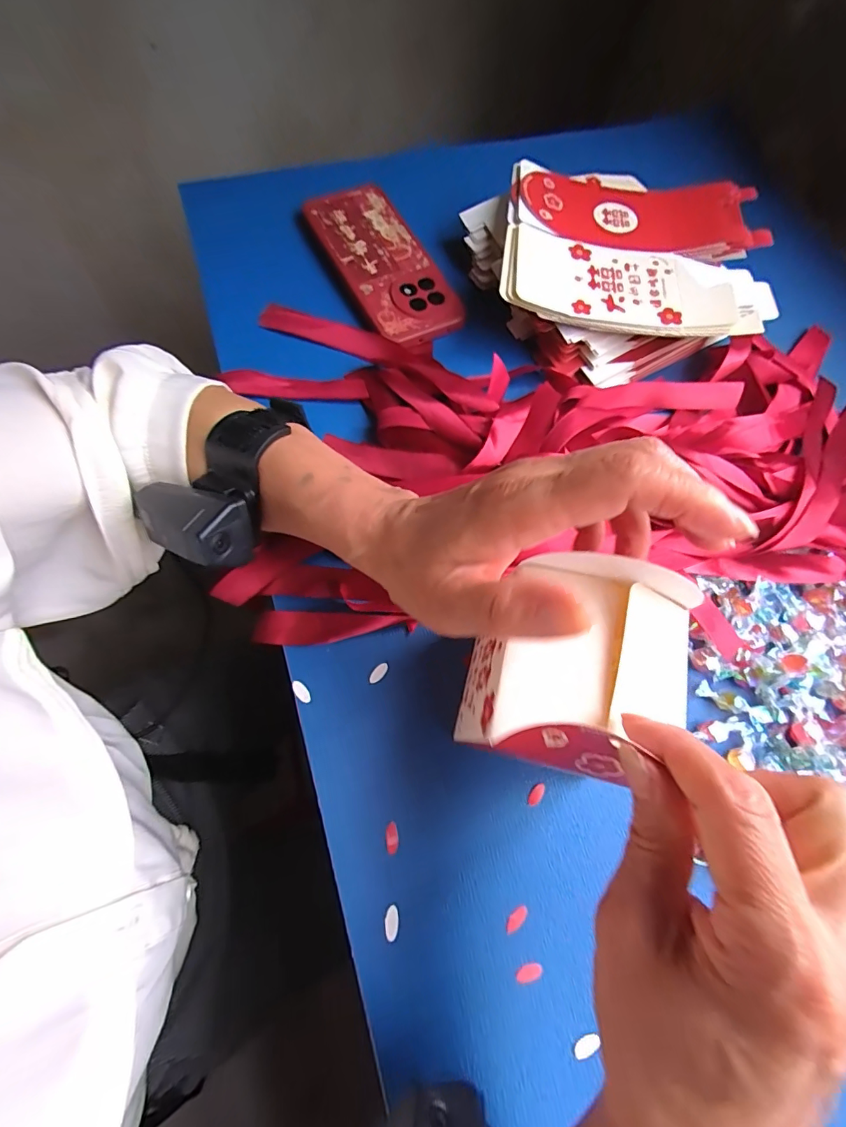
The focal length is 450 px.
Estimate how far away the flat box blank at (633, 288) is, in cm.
33.1
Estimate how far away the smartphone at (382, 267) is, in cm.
36.2
